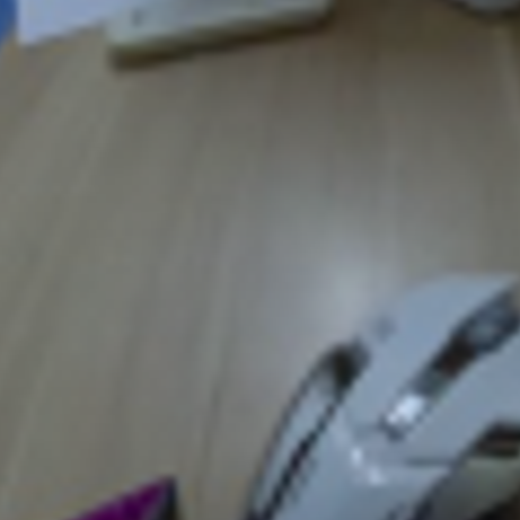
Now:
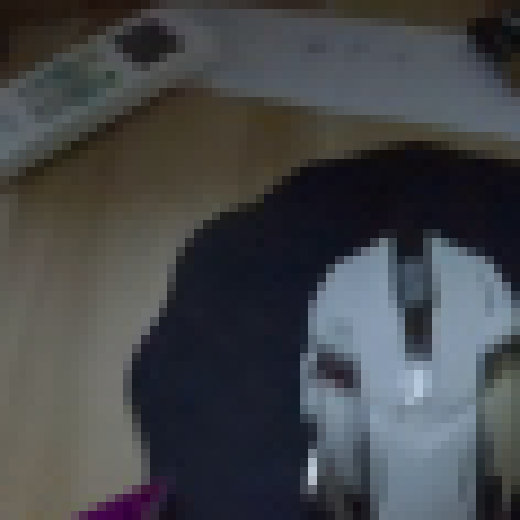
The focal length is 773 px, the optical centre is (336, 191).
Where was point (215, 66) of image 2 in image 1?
out of view
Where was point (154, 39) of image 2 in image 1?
out of view
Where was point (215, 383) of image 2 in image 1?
out of view
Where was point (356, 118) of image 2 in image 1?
out of view
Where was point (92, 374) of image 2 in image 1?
out of view
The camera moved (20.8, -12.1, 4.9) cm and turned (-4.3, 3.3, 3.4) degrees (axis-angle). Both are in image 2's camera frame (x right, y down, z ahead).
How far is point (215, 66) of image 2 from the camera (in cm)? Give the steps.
Same point in image 1: out of view, so can't triangulate
Depth ≈ 39.1 cm
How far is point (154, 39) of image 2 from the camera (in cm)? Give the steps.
Same point in image 1: out of view, so can't triangulate
Depth ≈ 38.4 cm
